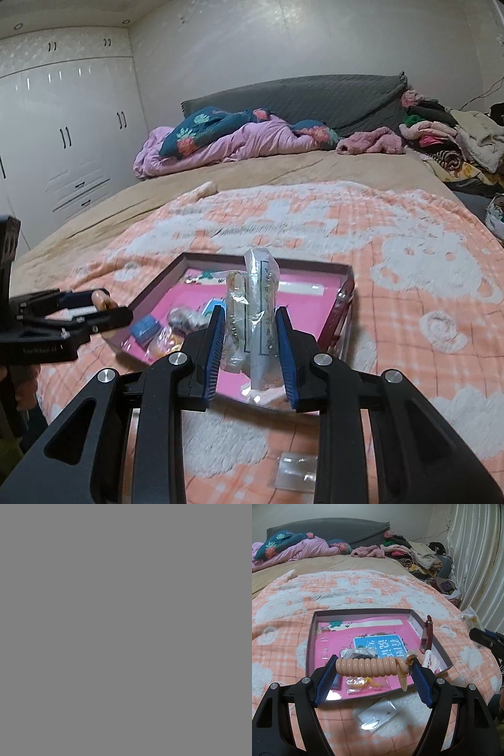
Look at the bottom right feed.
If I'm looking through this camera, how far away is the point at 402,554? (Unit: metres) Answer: 1.382 metres, roughly.
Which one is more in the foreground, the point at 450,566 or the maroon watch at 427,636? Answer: The maroon watch at 427,636 is closer to the camera.
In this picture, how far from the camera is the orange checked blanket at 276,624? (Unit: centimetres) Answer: Approximately 24.1 centimetres.
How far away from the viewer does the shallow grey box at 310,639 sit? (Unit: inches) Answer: About 8.8 inches.
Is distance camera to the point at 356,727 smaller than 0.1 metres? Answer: No.
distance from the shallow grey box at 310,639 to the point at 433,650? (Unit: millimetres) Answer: Just about 304 millimetres.
